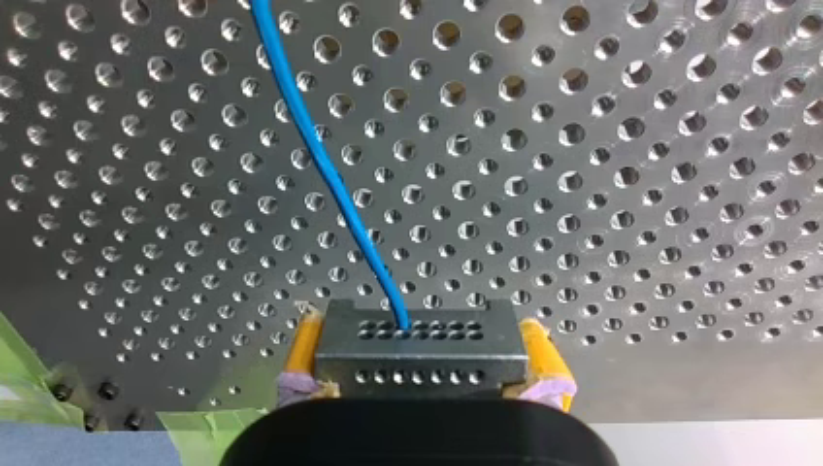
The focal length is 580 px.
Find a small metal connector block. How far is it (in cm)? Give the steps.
Pixel: (459, 356)
Edges: (317, 349), (525, 349)
Apparent span = 525 − 317 = 208 px
Physical span ≈ 4.0 cm
Distance from the camera = focal length × physical span / apparent span = 580 × 4.0 / 208 = 11.2 cm
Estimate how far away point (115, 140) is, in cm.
22.5
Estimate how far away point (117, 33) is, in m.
0.198
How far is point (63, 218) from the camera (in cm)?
25.3
